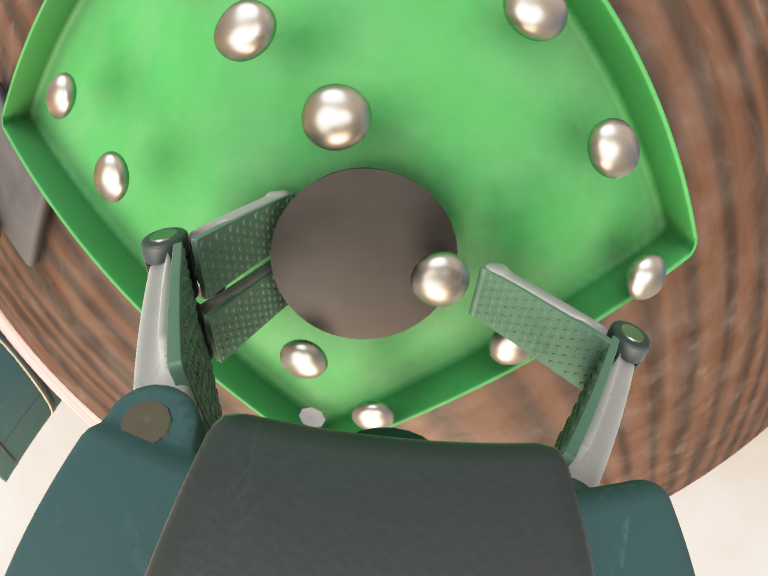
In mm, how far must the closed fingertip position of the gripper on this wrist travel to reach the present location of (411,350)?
70

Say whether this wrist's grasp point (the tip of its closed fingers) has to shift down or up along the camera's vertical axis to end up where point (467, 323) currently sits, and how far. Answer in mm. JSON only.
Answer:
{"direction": "down", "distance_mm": 38}

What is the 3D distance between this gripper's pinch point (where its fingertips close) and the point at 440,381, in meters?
0.089

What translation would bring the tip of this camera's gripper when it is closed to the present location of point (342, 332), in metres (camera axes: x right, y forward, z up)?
(-0.029, 0.001, -0.039)

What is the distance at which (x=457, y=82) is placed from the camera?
0.132m

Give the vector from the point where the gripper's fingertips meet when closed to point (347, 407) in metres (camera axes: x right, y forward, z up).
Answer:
(-0.036, 0.074, -0.109)

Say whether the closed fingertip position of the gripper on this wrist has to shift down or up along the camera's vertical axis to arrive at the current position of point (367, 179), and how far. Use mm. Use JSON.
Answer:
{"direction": "up", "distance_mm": 31}

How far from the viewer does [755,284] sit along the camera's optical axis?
0.169 m

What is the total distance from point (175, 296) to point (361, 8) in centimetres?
14.3

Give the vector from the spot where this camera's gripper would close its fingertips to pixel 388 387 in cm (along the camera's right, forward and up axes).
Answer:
(-0.4, 5.9, -8.8)

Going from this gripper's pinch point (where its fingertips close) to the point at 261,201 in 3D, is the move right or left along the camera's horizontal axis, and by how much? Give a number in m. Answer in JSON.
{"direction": "left", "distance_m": 0.064}

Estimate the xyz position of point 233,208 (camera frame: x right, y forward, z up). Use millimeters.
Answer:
(-84, 171, 44)

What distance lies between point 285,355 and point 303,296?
1.27 inches

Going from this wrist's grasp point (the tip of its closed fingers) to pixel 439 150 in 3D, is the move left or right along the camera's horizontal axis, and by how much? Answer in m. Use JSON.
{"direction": "right", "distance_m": 0.020}

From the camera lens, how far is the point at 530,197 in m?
0.158

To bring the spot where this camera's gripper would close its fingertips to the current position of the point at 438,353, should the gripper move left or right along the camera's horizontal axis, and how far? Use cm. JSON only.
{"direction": "right", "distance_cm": 2.9}

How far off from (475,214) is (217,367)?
0.625ft

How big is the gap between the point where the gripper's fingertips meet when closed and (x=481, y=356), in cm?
8.4

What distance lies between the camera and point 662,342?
0.206m

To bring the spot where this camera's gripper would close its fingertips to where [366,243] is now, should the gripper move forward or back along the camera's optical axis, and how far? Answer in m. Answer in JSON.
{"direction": "back", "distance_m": 0.023}
